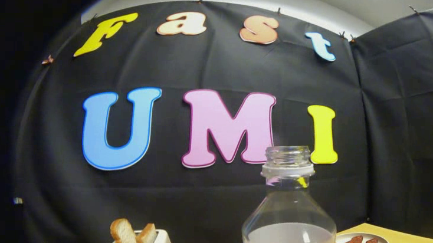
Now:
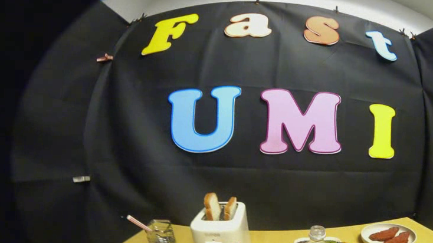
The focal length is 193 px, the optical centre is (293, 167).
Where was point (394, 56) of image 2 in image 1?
[333, 57]
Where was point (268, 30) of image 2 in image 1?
[203, 28]
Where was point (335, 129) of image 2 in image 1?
[271, 134]
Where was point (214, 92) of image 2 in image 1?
[131, 95]
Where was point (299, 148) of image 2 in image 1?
[229, 159]
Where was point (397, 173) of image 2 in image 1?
[343, 179]
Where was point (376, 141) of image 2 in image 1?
[318, 146]
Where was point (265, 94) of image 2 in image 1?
[188, 96]
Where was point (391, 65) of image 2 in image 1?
[329, 65]
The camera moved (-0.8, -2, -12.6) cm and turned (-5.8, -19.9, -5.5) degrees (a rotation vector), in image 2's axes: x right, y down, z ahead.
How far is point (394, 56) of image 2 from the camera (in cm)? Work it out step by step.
Match in image 1: (333, 57)
Lens distortion: too large to triangulate
Estimated depth ≈ 83.7 cm
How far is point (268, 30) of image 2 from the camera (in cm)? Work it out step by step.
Match in image 1: (203, 28)
Lens distortion: too large to triangulate
Estimated depth ≈ 66.5 cm
